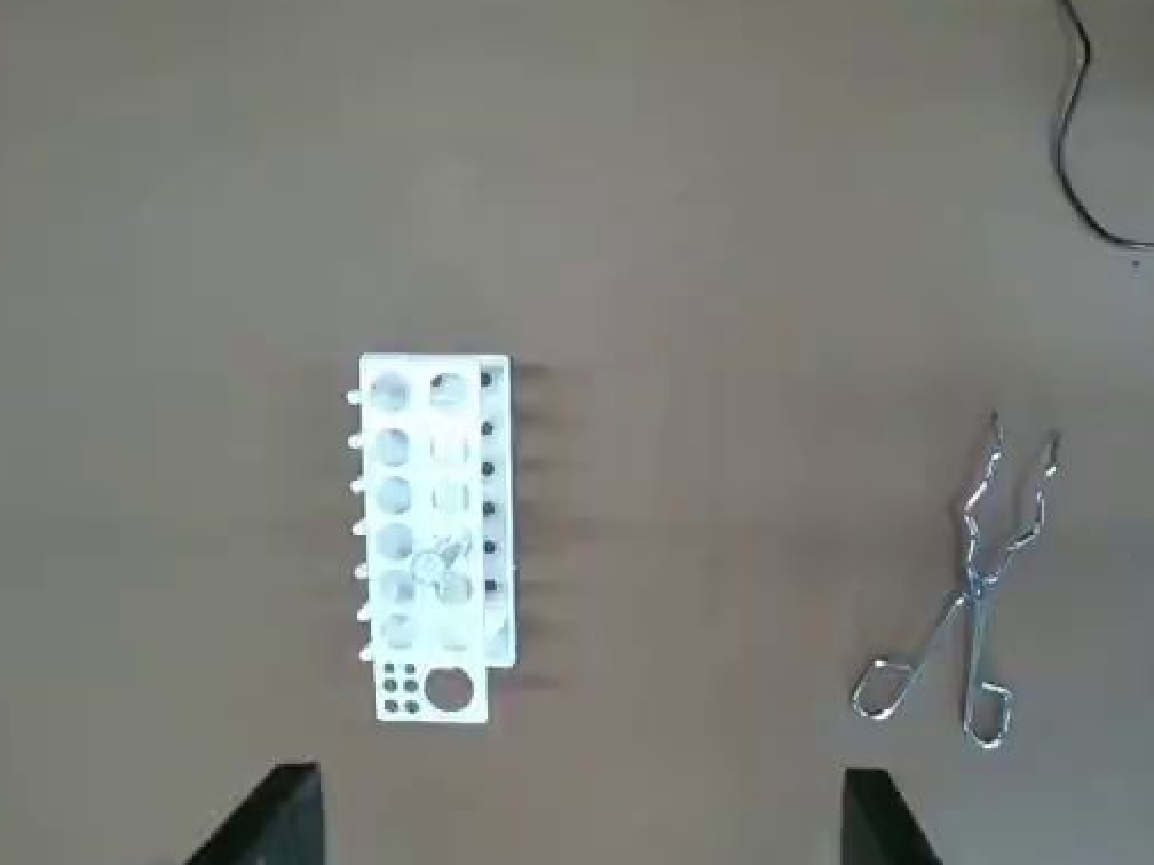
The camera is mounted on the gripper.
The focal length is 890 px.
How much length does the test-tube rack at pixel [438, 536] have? 8.8 inches
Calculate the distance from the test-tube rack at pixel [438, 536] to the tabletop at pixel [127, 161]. 13.3 inches
